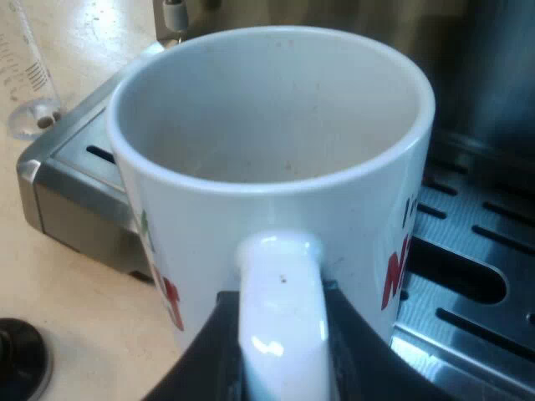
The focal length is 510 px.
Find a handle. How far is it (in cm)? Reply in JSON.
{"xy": [282, 332], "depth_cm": 9.0}
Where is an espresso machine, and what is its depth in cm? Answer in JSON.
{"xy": [463, 337], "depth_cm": 20.5}
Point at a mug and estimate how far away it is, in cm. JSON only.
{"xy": [270, 144], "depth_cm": 18.1}
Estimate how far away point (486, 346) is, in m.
0.202
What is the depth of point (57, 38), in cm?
42.7
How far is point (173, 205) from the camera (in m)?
0.115
